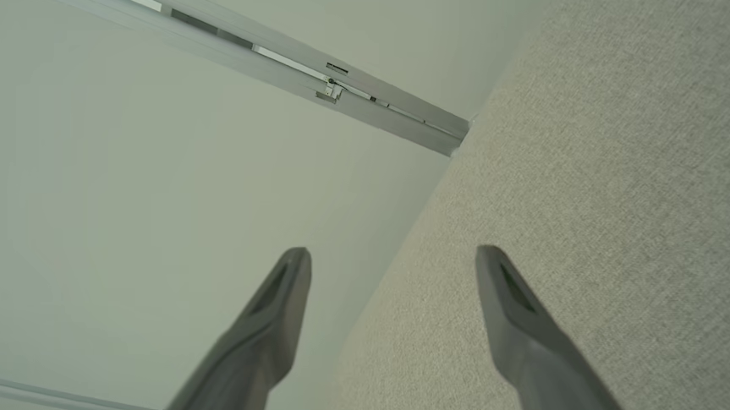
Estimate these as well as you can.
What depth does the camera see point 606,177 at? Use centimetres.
About 21.2 cm from the camera.
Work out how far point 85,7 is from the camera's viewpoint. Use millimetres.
I'd say 595 mm.
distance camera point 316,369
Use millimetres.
Somewhere near 1030 mm.
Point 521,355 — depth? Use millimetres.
Its depth is about 77 mm.
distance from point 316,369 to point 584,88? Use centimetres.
It's about 95.1 cm.
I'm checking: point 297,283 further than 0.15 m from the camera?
no
